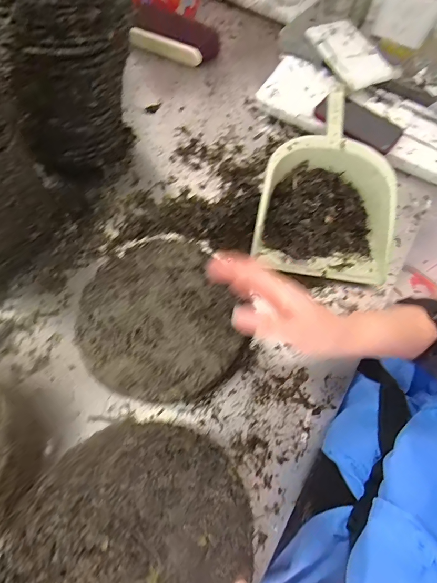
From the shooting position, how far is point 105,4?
0.43 meters

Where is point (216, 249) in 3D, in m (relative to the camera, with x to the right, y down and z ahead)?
(-0.003, -0.074, 0.582)

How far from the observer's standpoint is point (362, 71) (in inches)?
28.68

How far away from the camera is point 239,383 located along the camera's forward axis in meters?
0.50

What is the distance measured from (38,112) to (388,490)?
0.66 meters

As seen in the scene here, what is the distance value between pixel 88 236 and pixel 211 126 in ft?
1.17

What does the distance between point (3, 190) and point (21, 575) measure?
15.53 inches

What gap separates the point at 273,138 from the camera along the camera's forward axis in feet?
2.31

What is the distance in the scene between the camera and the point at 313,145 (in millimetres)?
593

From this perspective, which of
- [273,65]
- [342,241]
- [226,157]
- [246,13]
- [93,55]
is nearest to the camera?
[93,55]

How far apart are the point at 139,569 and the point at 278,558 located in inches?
9.07

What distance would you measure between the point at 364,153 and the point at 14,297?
625mm

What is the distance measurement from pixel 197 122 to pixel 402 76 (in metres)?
0.46

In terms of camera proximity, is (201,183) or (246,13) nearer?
(201,183)

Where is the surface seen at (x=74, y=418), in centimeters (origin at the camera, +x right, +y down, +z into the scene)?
(-20.1, 17.6, 46.8)

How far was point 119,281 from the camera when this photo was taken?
1.392 feet

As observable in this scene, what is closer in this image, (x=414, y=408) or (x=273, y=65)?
(x=414, y=408)

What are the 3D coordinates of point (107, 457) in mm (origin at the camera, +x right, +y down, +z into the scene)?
(-113, 169, 343)

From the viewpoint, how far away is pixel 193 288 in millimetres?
424

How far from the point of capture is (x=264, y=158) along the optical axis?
0.65 m

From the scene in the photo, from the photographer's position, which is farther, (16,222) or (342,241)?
(342,241)

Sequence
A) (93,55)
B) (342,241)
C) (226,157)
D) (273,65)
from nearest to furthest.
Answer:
1. (93,55)
2. (342,241)
3. (226,157)
4. (273,65)

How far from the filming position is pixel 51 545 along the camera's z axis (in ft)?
0.90
